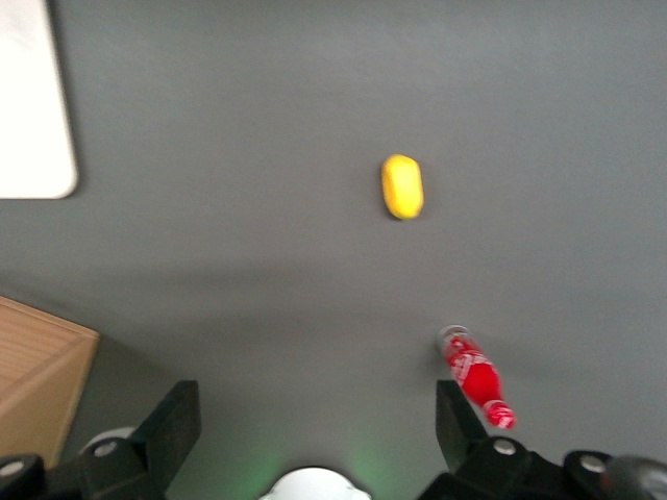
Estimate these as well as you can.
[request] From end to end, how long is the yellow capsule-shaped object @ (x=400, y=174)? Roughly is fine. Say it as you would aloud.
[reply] Eight centimetres
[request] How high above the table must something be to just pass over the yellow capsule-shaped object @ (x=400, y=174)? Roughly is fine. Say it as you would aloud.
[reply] Four centimetres
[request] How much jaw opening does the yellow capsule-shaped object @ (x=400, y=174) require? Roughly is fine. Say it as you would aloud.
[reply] Five centimetres
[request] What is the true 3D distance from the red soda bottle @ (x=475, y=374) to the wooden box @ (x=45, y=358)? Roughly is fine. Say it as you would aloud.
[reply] Fifty-two centimetres
